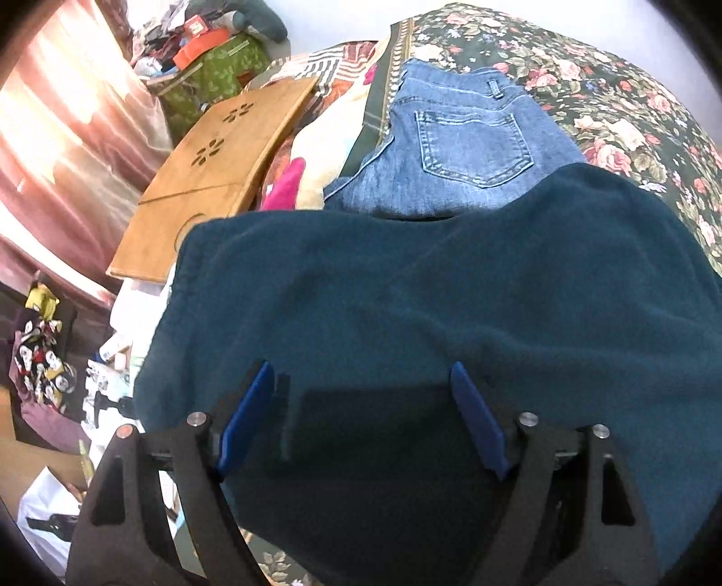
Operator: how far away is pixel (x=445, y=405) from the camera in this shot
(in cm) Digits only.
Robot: 10.8
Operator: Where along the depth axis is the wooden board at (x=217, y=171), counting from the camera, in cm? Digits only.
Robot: 37.6
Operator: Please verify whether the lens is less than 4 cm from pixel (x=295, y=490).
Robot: Nope
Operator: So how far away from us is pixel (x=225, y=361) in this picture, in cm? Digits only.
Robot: 14.2
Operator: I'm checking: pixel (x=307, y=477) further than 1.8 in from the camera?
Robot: Yep
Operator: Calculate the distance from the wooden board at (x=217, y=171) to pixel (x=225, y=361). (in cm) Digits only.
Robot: 36.8
